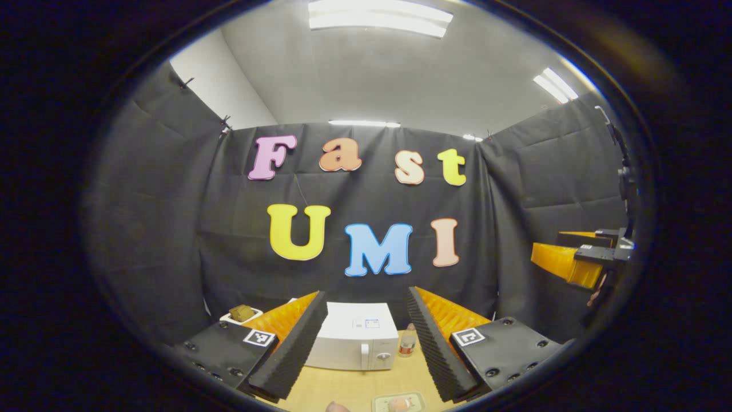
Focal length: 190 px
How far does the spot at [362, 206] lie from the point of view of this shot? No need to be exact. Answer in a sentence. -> Measured from the camera, the spot at [362, 206] is 103 centimeters away.
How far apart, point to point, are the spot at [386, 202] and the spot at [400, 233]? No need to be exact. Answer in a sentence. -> Measured in 3D, the distance from the spot at [386, 202] to the spot at [400, 233] is 22 centimeters.
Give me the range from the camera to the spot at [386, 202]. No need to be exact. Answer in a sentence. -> The camera's distance to the spot at [386, 202] comes out to 106 centimeters.
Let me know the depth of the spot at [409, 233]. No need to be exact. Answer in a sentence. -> The z-distance from the camera to the spot at [409, 233] is 102 centimeters.
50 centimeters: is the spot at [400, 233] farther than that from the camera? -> Yes.
